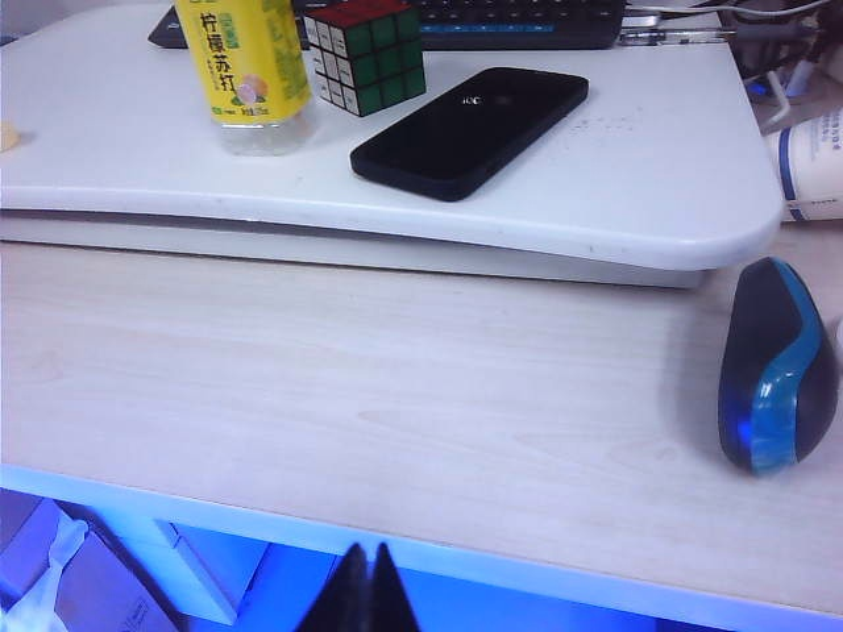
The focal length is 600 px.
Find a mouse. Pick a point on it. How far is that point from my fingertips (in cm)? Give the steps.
Where the fingertips would meet: at (373, 547), depth ≈ 9.6 cm
Mouse: at (775, 368), depth ≈ 22.0 cm
Forward = object depth - fingertip depth = 22.0 - 9.6 = 12.4 cm
Right of the fingertips ≈ 13.5 cm
Down from the fingertips ≈ -1.7 cm
Total distance = sqrt(forward^2 + right^2 + down^2) = sqrt(12.4^2 + 13.5^2 + (-1.7)^2) = 18.4 cm
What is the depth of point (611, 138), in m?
0.354
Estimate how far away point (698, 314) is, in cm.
31.8
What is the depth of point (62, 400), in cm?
31.8
